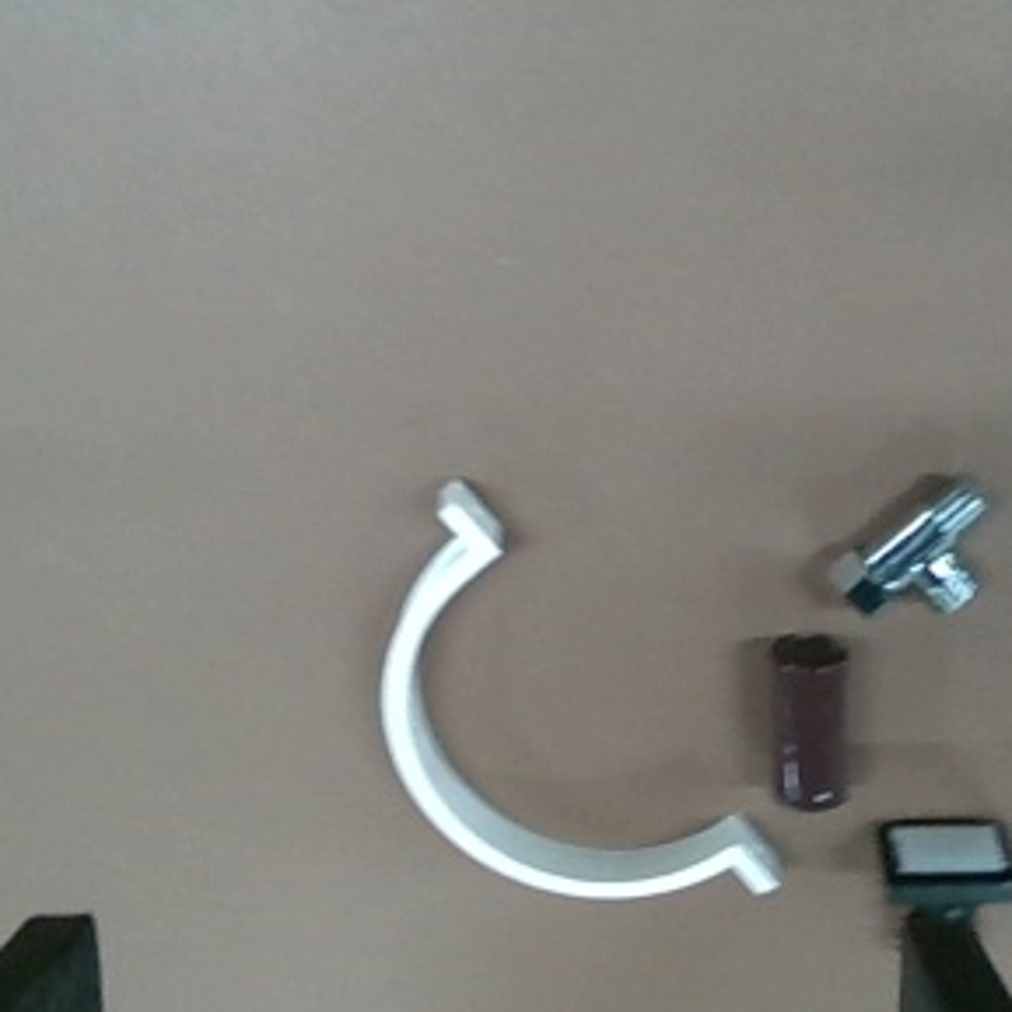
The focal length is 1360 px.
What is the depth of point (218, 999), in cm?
58.7
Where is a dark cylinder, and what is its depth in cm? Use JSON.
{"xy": [803, 660], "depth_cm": 49.8}
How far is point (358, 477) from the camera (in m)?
0.507
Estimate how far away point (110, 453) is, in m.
0.510
